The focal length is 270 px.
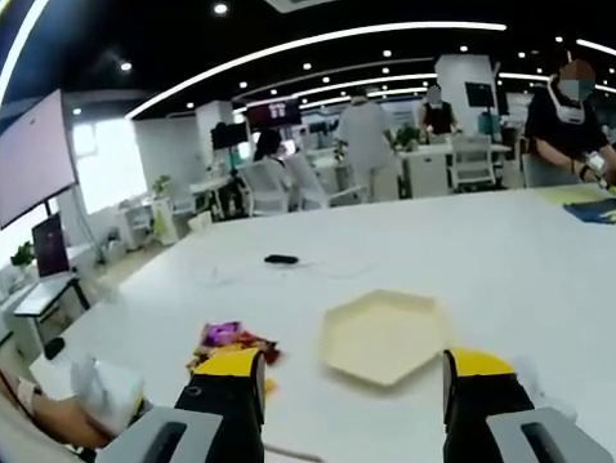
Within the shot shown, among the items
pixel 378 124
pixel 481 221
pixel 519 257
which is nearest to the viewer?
pixel 519 257

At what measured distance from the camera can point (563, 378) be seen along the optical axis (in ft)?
0.659

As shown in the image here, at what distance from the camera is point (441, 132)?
3.455 meters

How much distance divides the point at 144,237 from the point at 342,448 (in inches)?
201.84

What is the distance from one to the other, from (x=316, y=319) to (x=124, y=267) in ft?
13.835

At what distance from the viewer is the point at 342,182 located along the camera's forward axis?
2.855 metres

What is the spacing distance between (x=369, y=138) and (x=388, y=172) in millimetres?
406

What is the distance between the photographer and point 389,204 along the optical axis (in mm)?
1108

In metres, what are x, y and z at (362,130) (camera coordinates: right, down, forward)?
(0.462, -0.887, 2.254)

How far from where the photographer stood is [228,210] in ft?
13.758

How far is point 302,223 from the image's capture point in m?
1.098

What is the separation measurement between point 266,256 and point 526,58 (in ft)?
20.514

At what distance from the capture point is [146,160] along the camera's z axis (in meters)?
4.956

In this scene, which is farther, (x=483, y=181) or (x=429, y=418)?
(x=483, y=181)

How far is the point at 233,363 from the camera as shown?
0.306 ft

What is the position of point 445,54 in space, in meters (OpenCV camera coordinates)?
(2.632, -3.638, 4.179)

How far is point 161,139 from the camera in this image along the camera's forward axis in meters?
5.311

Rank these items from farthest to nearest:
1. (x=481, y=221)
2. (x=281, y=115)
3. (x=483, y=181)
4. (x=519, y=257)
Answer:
(x=281, y=115), (x=483, y=181), (x=481, y=221), (x=519, y=257)

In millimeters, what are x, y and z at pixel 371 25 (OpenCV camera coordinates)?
(767, -2928, 2982)

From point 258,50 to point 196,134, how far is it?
10.832 feet

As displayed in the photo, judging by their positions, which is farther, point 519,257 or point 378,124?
point 378,124

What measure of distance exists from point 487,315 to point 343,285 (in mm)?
316

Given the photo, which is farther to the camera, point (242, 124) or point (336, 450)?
point (242, 124)
